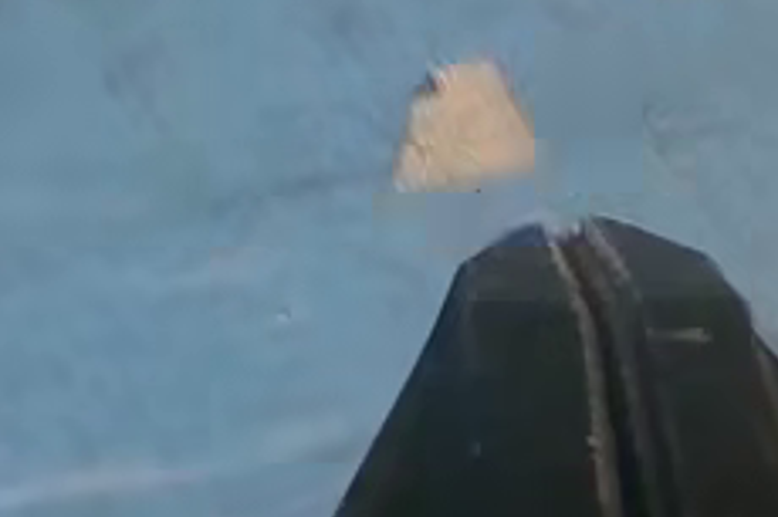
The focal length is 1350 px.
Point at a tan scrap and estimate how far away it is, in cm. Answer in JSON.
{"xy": [461, 130], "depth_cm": 21.8}
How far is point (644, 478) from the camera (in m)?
0.067
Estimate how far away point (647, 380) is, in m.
0.074
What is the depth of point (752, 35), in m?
0.255
